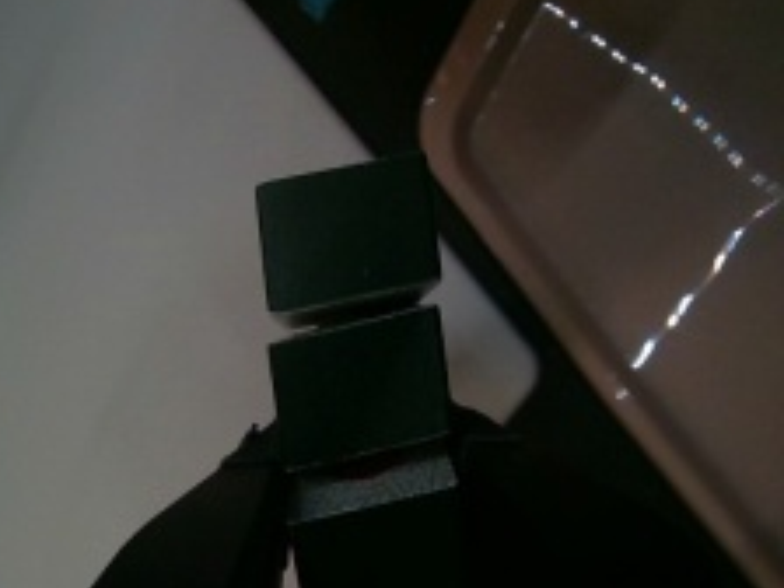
[request] From the camera's point of view, is the pink tray at <638, 257> or the sushi roll at <355, 341> farther away?
[A] the sushi roll [B] the pink tray
[reply] B
[request] What is the length of the sushi roll at <355, 341> at its widest or tallest, whichever is longer?
[A] 0.015 m [B] 0.066 m [C] 0.140 m [D] 0.031 m
[reply] D
